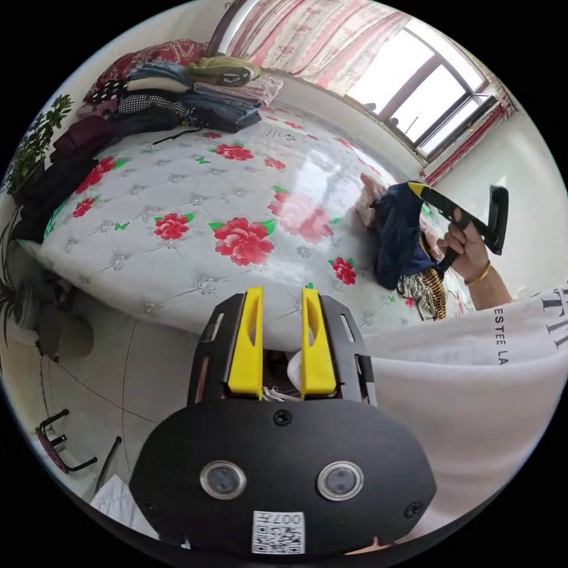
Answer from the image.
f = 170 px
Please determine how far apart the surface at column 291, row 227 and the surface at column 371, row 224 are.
Somewhere around 34.7 cm.

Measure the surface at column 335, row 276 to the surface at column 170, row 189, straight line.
Around 49.9 cm, point to point.

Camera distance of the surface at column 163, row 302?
It's roughly 25.3 cm from the lens.

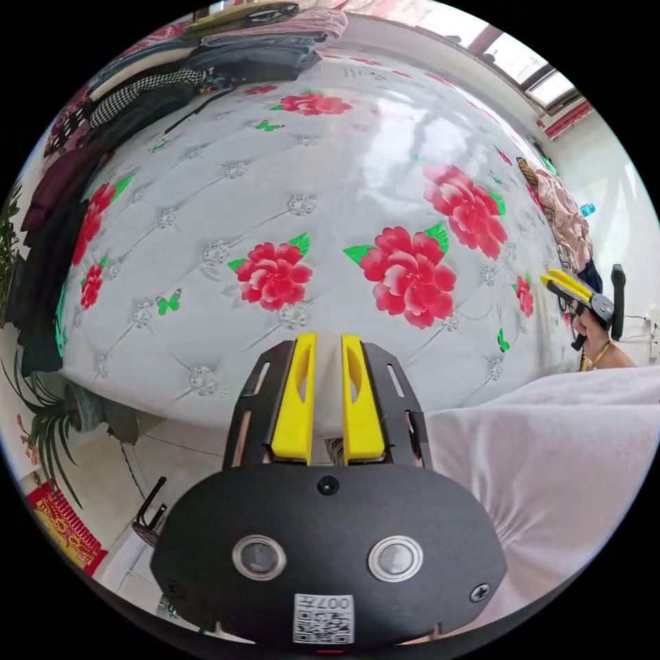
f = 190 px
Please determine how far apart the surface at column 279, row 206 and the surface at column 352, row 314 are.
Somewhere around 16.2 cm.

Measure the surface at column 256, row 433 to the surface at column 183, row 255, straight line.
Around 23.7 cm, point to point.

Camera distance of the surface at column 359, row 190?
It's roughly 21.8 cm from the lens.

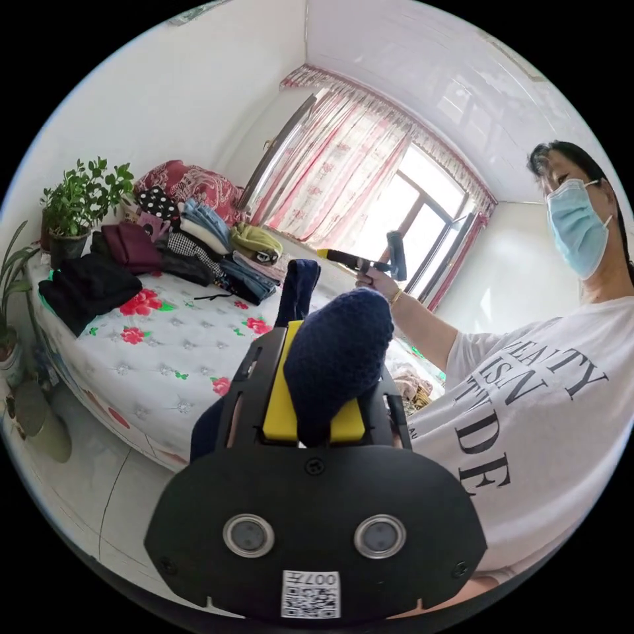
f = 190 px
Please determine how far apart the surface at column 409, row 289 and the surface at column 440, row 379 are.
Somewhere around 144.1 cm.

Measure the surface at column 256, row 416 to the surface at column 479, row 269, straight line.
Around 308.1 cm, point to point.

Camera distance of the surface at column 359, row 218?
It's roughly 204.1 cm from the lens.

